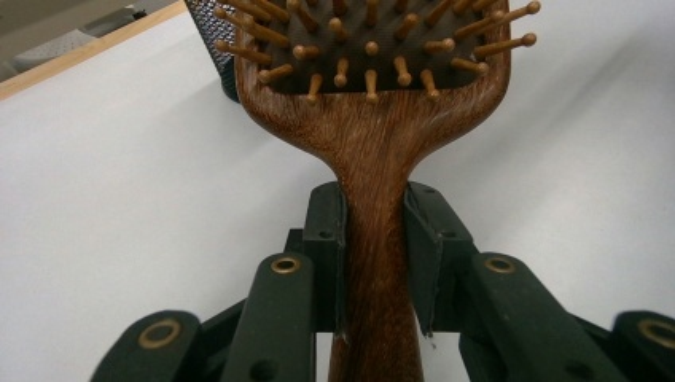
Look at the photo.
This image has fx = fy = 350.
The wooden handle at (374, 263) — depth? Maybe 8.1 centimetres.
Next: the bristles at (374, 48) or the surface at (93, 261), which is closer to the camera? The bristles at (374, 48) is closest.
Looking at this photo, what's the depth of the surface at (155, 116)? 25.3 centimetres.
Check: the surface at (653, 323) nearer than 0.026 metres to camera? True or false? false
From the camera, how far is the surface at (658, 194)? Estimated at 15.9 centimetres.
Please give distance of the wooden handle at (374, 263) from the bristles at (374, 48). ~5.1 centimetres
